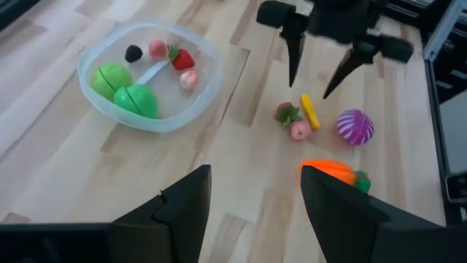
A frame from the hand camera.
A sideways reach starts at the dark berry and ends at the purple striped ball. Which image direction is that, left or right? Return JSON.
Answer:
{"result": "right"}
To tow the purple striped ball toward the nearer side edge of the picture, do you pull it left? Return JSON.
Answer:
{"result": "no"}
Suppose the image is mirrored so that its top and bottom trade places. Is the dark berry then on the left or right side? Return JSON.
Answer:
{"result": "left"}
